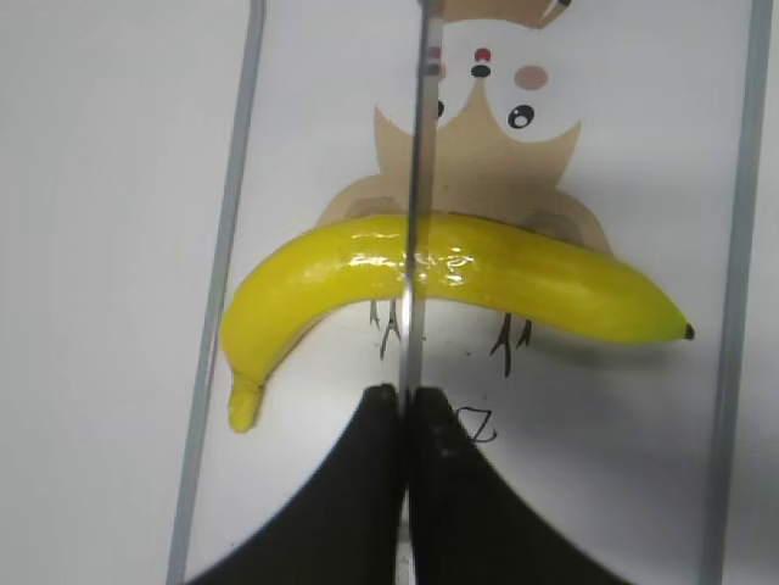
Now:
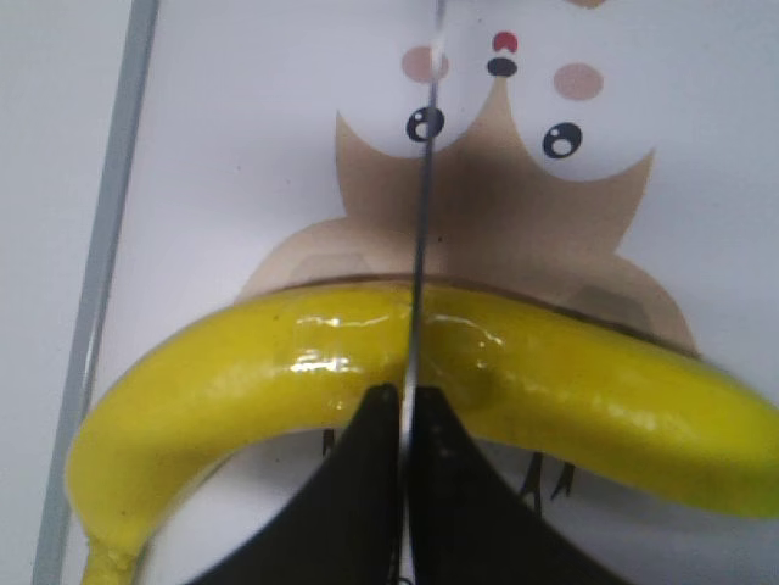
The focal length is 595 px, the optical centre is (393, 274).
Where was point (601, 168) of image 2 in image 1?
[547, 134]
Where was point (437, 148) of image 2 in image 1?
[438, 127]
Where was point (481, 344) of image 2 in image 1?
[463, 246]
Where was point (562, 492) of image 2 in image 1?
[524, 343]
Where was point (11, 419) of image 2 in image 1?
[176, 313]
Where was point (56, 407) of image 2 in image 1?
[204, 304]
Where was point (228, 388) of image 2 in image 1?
[313, 276]
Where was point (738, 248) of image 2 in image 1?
[640, 183]
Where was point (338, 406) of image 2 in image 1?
[379, 285]
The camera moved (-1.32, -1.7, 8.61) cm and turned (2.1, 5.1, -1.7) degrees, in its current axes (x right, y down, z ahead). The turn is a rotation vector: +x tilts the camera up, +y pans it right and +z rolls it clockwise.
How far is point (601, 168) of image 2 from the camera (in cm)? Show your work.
Same point in image 1: (547, 134)
Lens distortion: small
With the camera's turn undone = (547, 134) rotated by (-2.1, -5.1, 1.7) degrees = (494, 163)
Parallax in x = 494 − 601 = -107 px
Pixels from centre = 494 − 393 = 101 px
Depth = (focal length × move right − pixels from centre × move ahead) / parallax = (595 × (-1.32) − 101 × 8.61) / (-107) = (-785.4 − 869.61) / (-107) = -1655.01 / (-107) = 15.5 cm
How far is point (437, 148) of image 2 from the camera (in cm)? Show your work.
Same point in image 1: (438, 127)
Lens distortion: small
With the camera's turn undone = (438, 127) rotated by (-2.1, -5.1, 1.7) degrees = (389, 151)
Parallax in x = 389 − 437 = -48 px
Pixels from centre = 389 − 393 = -4 px
Depth = (focal length × move right − pixels from centre × move ahead) / parallax = (595 × (-1.32) − (-4) × 8.61) / (-48) = (-785.4 − (-34.44)) / (-48) = -750.96 / (-48) = 15.6 cm
